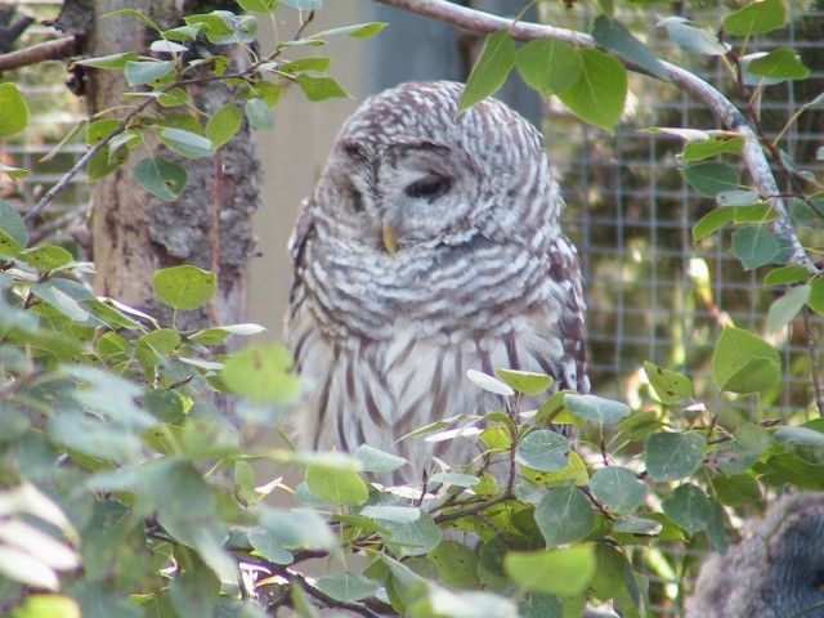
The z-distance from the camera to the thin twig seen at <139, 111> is 968mm.
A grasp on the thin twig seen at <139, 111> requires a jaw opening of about 3mm.
